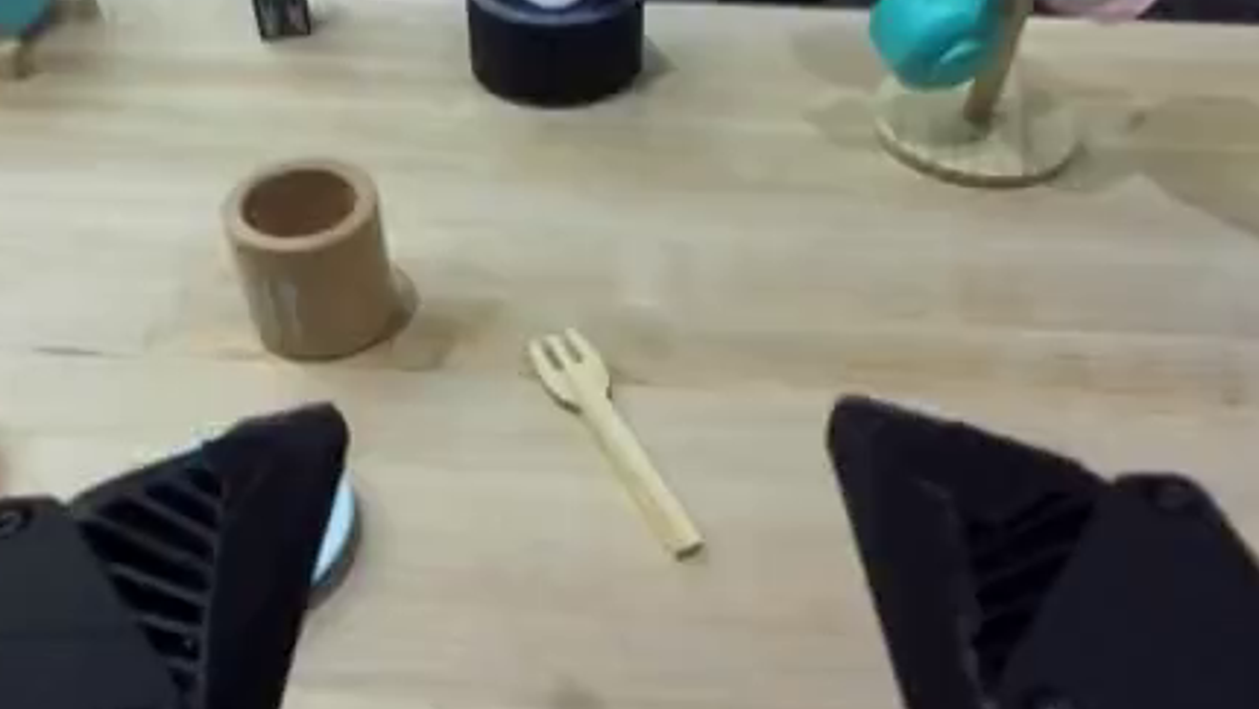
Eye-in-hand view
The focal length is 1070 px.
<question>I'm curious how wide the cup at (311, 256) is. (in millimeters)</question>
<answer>about 54mm</answer>
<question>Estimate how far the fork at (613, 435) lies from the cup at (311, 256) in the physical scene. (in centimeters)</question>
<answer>about 12.7cm</answer>
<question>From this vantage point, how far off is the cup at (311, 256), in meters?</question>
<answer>about 0.389m</answer>
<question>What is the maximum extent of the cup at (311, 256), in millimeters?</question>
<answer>about 78mm</answer>
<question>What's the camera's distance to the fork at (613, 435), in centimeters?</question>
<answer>about 39.3cm</answer>
